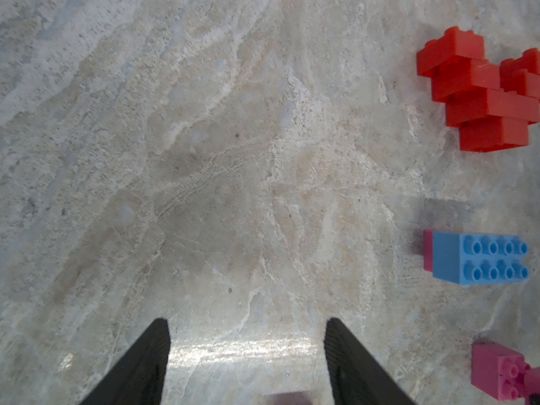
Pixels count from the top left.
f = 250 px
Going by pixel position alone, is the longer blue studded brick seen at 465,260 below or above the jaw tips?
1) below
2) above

2

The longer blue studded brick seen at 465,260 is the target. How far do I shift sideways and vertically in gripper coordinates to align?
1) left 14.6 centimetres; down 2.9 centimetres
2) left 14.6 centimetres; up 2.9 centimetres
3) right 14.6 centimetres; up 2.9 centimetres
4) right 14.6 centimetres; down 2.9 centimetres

4

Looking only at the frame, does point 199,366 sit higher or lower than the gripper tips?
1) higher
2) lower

2

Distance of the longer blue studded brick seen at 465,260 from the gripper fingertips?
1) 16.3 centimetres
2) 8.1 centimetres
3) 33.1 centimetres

1

